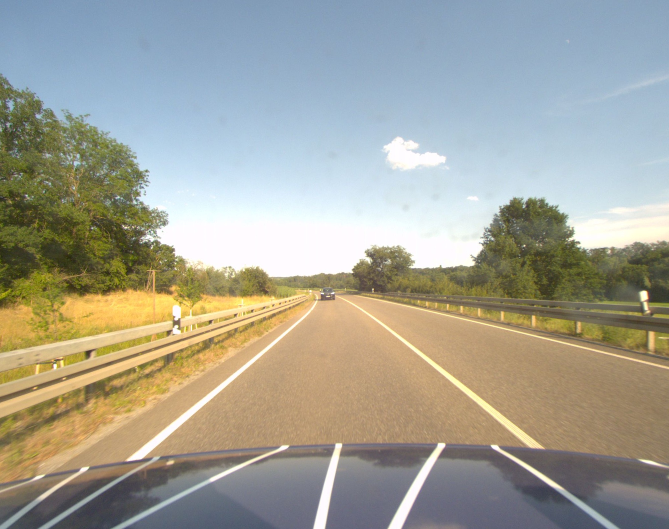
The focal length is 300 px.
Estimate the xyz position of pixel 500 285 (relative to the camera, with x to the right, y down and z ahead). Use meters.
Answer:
(20.36, 2.67, 36.86)

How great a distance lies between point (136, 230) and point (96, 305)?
69.6 feet

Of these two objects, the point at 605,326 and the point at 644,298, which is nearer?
the point at 644,298

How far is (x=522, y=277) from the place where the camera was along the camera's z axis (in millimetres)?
33517

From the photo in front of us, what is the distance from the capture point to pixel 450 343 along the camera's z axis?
8325mm

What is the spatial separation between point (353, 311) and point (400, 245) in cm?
3671

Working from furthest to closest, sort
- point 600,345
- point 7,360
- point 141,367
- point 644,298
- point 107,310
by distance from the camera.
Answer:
point 107,310, point 7,360, point 600,345, point 644,298, point 141,367

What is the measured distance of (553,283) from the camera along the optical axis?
156 ft

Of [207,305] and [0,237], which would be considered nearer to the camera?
[0,237]

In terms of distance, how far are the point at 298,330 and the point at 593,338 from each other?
9.94 m

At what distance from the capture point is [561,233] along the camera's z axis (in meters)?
46.8

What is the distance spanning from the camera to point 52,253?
3405 centimetres

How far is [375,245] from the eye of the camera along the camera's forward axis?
55997 millimetres

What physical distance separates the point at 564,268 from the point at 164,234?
6315 cm

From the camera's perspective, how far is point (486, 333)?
32.4 ft

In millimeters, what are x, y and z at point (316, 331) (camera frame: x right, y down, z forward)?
(-698, 2600, 11515)

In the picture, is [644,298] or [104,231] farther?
[104,231]

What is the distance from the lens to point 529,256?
4599 cm

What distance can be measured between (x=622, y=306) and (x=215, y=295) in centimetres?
5948

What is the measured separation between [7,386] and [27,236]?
112 ft

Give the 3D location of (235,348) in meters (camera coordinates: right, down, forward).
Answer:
(-2.84, 2.42, 8.54)

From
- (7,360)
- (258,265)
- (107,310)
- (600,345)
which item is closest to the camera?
(600,345)

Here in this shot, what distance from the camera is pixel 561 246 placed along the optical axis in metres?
45.4
